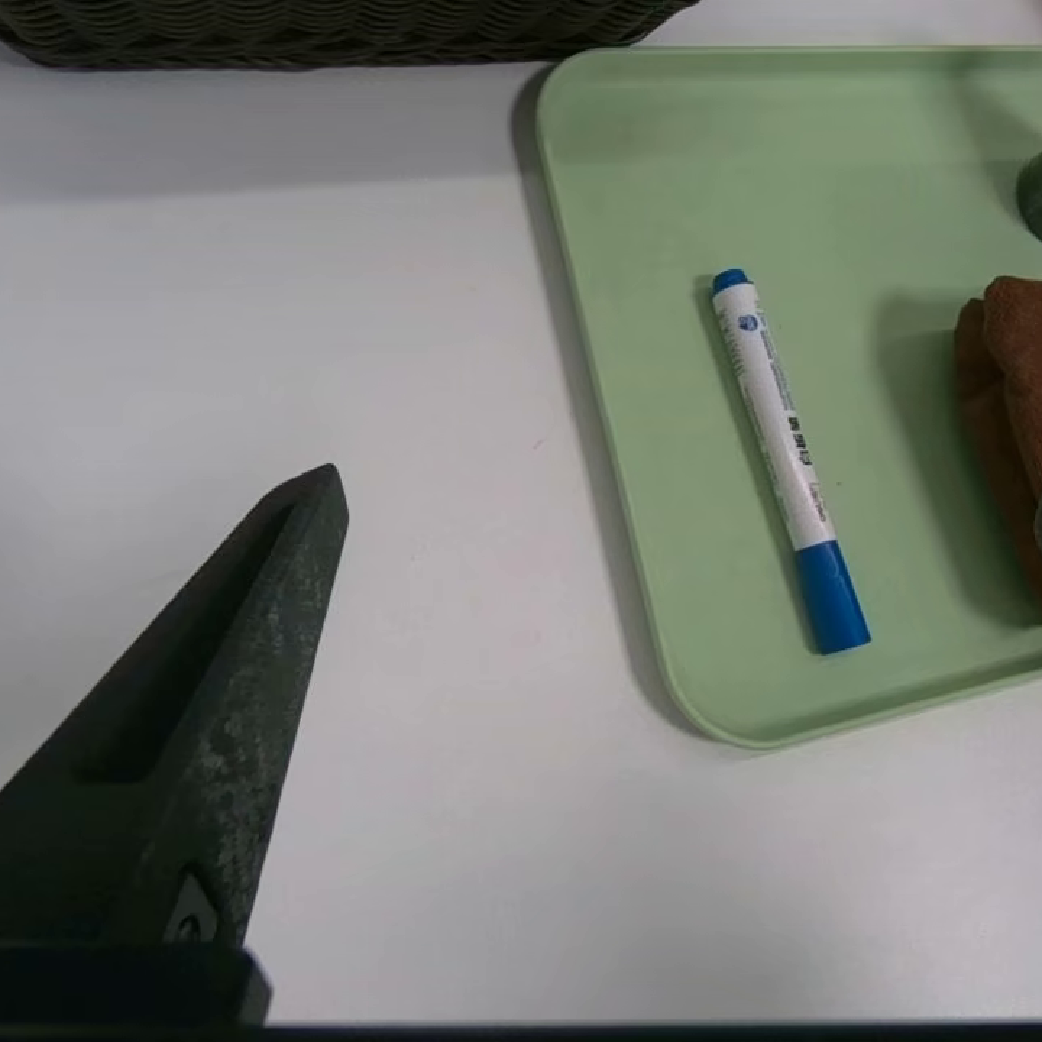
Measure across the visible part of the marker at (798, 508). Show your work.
Physical span ≈ 14.3 cm
Edge pixels: (720, 273), (846, 651)
Apparent span = √((846 − 720)² + (651 − 273)²) = 398 px
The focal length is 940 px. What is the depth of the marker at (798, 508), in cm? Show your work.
Depth = focal length × physical span / apparent span = 940 × 14.3 / 398 = 33.8 cm
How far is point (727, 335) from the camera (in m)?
0.342
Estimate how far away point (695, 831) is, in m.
0.307
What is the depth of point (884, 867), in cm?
32.1
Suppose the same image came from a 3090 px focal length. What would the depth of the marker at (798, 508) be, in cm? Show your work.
Depth = focal length × physical span / apparent span = 3090 × 14.3 / 398 = 111.0 cm
